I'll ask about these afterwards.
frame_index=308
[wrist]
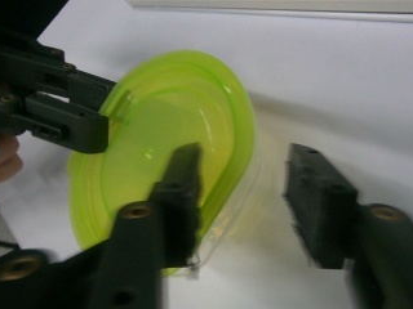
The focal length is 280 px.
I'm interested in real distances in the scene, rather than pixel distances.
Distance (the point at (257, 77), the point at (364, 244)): 154 mm
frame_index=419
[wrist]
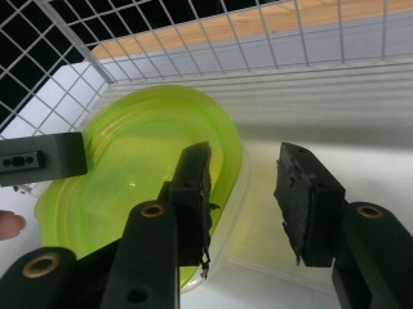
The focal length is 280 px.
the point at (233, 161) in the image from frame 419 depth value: 133 mm
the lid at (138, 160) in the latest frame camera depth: 162 mm
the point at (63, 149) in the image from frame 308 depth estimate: 283 mm
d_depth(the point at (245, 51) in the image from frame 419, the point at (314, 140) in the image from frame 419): 94 mm
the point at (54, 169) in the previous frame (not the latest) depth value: 276 mm
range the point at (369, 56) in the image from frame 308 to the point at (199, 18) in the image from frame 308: 163 mm
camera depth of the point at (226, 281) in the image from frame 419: 160 mm
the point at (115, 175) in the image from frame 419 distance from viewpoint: 162 mm
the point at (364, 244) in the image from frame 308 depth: 65 mm
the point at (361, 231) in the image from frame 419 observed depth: 61 mm
